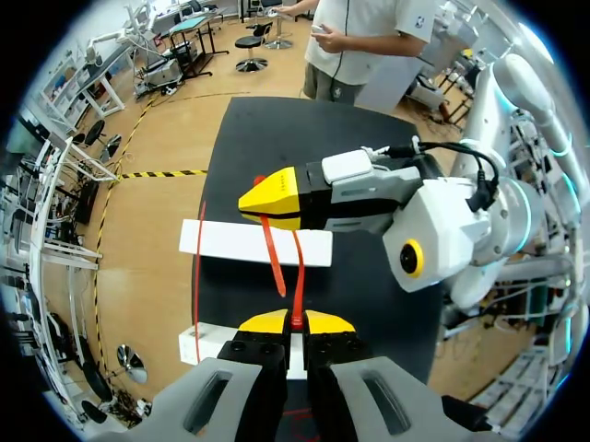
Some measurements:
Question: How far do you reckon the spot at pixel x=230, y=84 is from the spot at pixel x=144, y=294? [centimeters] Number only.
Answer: 206.1

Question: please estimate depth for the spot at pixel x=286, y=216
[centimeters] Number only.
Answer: 14.7

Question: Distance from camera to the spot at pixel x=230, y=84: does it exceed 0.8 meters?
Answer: yes

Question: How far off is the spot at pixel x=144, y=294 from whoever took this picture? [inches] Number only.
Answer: 40.7

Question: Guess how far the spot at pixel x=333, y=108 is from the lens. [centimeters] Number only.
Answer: 55.3

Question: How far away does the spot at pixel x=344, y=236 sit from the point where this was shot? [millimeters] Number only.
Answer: 459

